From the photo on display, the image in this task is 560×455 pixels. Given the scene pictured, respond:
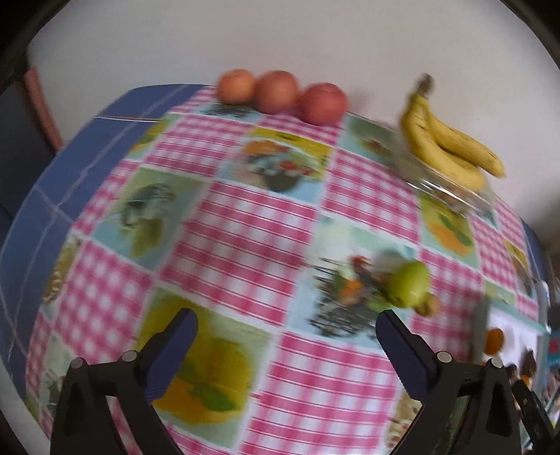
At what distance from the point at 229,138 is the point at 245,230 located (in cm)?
14.2

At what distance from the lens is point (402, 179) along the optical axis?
265 mm

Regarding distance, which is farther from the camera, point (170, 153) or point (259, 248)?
point (170, 153)

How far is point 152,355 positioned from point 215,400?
0.11 m

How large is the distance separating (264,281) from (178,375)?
0.11 metres

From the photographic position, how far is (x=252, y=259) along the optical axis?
19.1 centimetres

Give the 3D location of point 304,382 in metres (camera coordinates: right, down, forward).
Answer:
(0.019, 0.121, 0.140)

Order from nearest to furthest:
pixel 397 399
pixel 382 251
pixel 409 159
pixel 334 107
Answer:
1. pixel 397 399
2. pixel 382 251
3. pixel 409 159
4. pixel 334 107

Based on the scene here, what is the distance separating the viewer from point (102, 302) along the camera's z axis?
15.2cm

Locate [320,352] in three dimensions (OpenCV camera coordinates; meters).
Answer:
(0.032, 0.101, 0.153)

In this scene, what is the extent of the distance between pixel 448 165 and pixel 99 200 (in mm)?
445

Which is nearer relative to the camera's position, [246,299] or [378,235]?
[246,299]

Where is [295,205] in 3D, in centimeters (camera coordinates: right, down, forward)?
(1.5, -2.2, 22.0)

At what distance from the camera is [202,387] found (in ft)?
0.42

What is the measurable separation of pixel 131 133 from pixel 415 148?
42.7 cm

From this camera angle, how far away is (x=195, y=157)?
0.25 m

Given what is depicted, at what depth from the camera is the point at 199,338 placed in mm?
151

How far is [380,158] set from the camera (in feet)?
0.94

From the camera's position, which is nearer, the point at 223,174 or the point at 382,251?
the point at 382,251

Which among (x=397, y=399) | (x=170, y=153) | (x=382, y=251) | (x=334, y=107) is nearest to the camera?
(x=397, y=399)

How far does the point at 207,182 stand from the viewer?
230mm

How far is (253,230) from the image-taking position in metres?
0.20

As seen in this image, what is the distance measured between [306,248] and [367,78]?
319 millimetres
